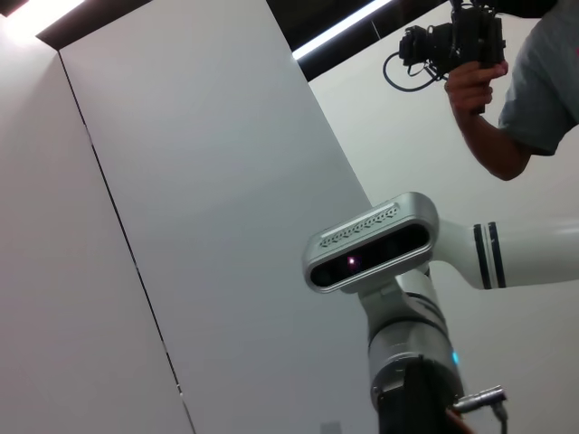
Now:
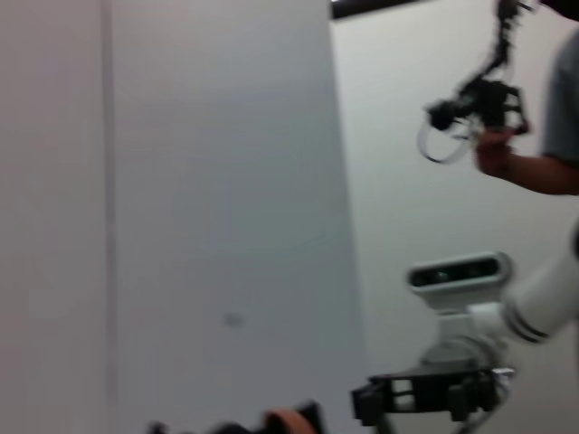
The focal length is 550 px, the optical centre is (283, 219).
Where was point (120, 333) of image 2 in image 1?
out of view
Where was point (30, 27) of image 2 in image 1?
[13, 186]
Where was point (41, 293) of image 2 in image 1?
out of view
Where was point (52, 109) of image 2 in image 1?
[56, 260]
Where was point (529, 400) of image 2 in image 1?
out of view
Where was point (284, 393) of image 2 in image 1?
out of view
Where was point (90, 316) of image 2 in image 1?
out of view
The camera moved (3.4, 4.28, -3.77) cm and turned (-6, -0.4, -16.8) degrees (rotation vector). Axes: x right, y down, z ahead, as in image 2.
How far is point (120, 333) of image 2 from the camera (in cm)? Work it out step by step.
Same point in image 1: out of view, so can't triangulate
Depth ~ 81.9 cm
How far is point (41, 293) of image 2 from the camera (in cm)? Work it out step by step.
Same point in image 1: out of view, so can't triangulate
Depth ~ 71.3 cm
